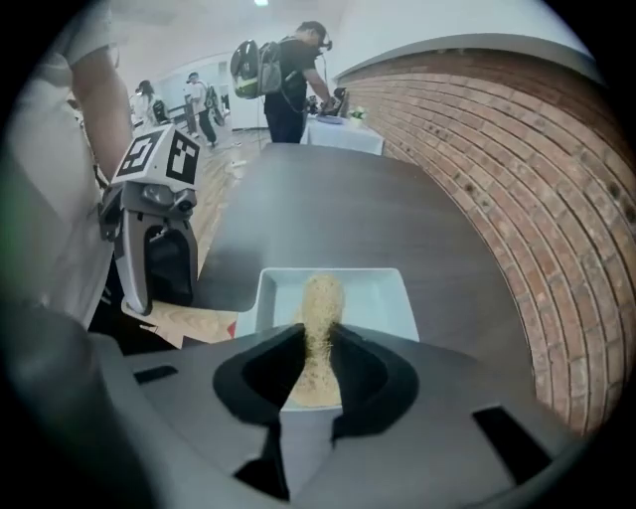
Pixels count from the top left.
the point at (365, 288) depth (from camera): 22.3 centimeters.
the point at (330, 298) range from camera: 11.5 centimeters.
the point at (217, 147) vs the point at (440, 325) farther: The point at (217, 147).
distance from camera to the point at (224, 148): 254.6 centimeters.
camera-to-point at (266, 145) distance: 54.9 centimeters.
